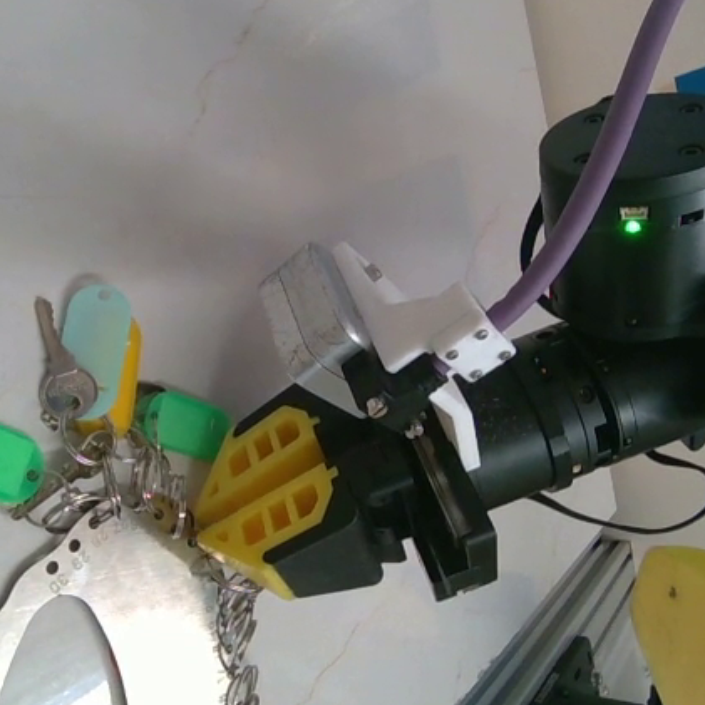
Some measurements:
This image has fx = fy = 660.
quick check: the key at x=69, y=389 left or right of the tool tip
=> left
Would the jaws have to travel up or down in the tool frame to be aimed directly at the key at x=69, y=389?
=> down
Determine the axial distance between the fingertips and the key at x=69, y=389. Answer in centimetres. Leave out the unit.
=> 12.2
